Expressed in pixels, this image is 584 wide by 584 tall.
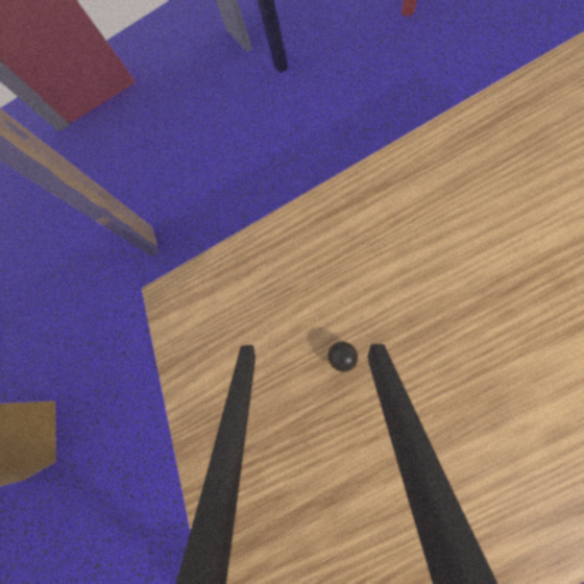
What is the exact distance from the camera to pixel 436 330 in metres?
0.32

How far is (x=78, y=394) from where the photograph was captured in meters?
1.16

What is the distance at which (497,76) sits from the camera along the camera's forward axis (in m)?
1.23

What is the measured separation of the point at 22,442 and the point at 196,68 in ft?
9.06

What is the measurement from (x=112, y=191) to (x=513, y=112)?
84.30 inches

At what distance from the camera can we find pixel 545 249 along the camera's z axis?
32.1 centimetres

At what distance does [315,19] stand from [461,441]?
278.3 cm

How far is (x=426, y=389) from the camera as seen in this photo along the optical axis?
298 mm

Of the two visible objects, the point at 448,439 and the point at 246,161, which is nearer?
the point at 448,439

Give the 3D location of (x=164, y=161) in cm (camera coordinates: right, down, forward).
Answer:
(-89.4, -91.6, 168.2)

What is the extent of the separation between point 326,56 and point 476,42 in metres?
0.88

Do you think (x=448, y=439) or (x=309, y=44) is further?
(x=309, y=44)

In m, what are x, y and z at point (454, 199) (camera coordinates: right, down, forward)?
(0.256, -0.146, 0.379)

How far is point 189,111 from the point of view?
1.84m

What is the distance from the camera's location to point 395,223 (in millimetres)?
389

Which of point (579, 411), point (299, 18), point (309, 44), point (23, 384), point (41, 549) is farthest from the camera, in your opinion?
point (299, 18)

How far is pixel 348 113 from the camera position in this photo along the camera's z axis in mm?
1401
